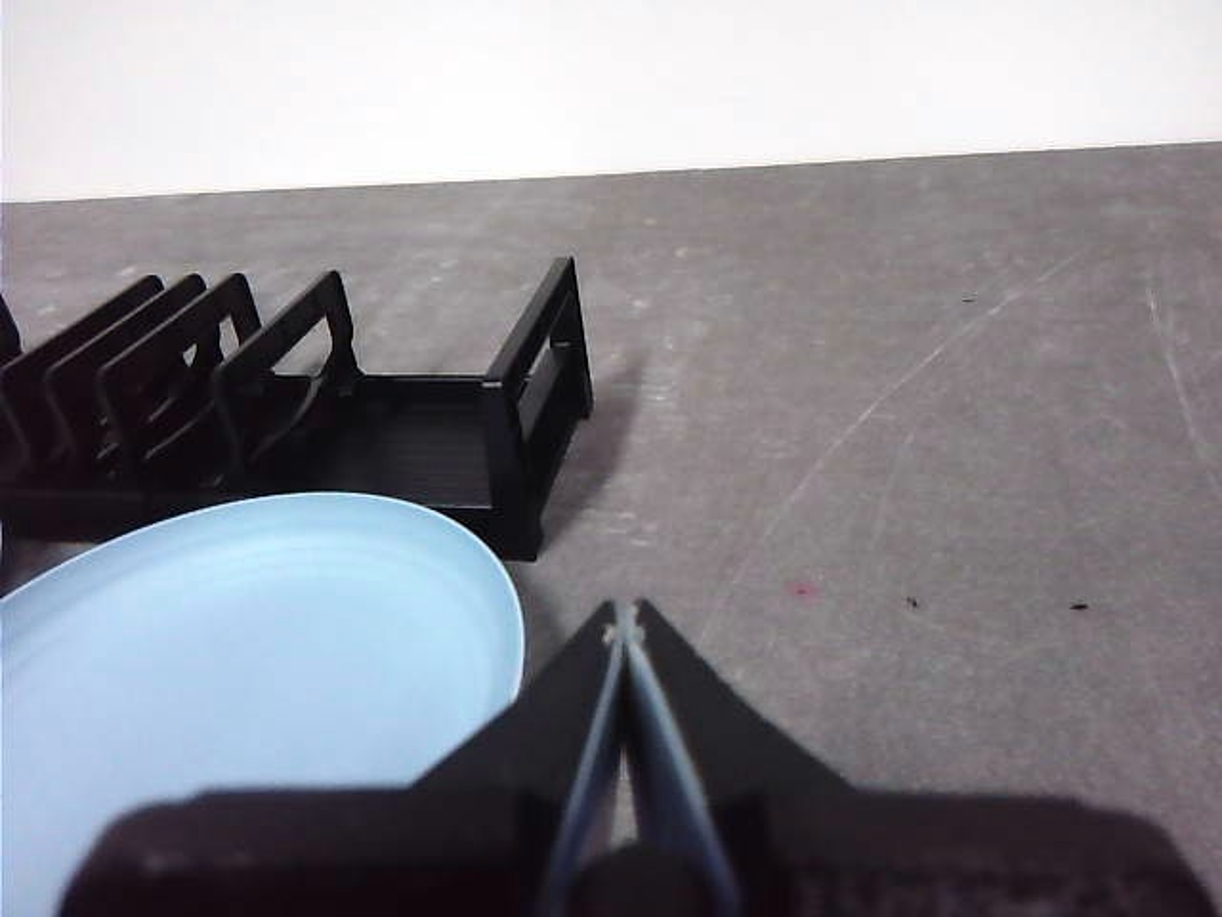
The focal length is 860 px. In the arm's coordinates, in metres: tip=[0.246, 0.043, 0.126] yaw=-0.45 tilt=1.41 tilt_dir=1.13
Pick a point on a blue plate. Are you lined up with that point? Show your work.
Blue plate: at (302, 639)
Going straight down, the gripper lands: below the image
Error right in the image: about -0.121 m
Error up in the image: about 0.129 m
Image right, in the arm's axes = (cos(yaw), sin(yaw)) = (cos(-0.45), sin(-0.45)) = (0.900, -0.435)
Image up, in the arm's axes = (-sin(yaw), cos(yaw)) = (0.435, 0.900)
Move = error right * image right + error up * image up = -0.121 * (0.900, -0.435) + 0.129 * (0.435, 0.900) = (-0.053, 0.169) m
Goal = tip + move = (0.246, 0.043) + (-0.053, 0.169) = (0.193, 0.212) m
Distance to move = sqrt((-0.053)^2 + 0.169^2) = 0.177 m
Lined up (within 0.02 m)? 0.177 >= 0.02, so no
